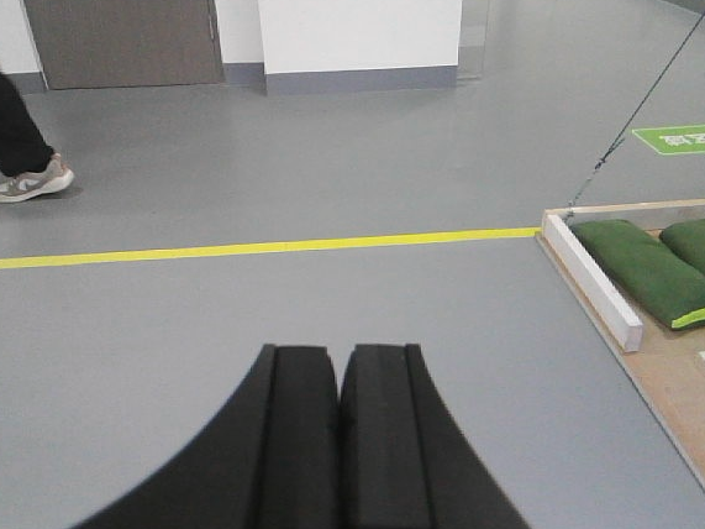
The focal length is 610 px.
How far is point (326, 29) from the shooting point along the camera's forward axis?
2860 mm

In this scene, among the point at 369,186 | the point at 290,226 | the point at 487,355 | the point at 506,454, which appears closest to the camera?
the point at 506,454

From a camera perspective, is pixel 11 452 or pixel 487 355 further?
pixel 487 355

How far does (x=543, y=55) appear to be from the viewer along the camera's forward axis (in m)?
3.382

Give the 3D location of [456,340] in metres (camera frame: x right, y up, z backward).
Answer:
(0.244, -0.179, -1.462)

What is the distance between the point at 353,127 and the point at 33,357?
5.284ft

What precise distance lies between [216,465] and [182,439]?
4.052 feet

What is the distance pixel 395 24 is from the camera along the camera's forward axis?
2.868 metres

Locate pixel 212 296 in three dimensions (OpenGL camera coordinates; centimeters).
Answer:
(-37.5, -8.4, -164.1)

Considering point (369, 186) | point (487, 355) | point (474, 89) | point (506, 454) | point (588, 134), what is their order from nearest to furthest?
point (506, 454) → point (487, 355) → point (369, 186) → point (588, 134) → point (474, 89)

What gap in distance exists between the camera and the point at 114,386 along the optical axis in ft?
4.517

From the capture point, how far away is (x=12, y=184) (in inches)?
83.01

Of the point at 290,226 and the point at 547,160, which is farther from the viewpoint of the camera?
the point at 547,160

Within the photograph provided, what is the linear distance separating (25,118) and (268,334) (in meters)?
1.211

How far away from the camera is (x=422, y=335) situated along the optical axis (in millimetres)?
1476

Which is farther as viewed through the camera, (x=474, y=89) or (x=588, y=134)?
(x=474, y=89)

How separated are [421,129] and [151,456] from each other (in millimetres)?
1810

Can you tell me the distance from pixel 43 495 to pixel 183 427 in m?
0.269

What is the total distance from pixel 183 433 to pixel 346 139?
1.566 m

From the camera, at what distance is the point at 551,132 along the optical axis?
250.9cm

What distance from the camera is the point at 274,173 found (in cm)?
226.6

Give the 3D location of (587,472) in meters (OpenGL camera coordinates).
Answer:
(0.428, -0.379, -1.154)

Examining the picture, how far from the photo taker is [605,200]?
2.043 meters
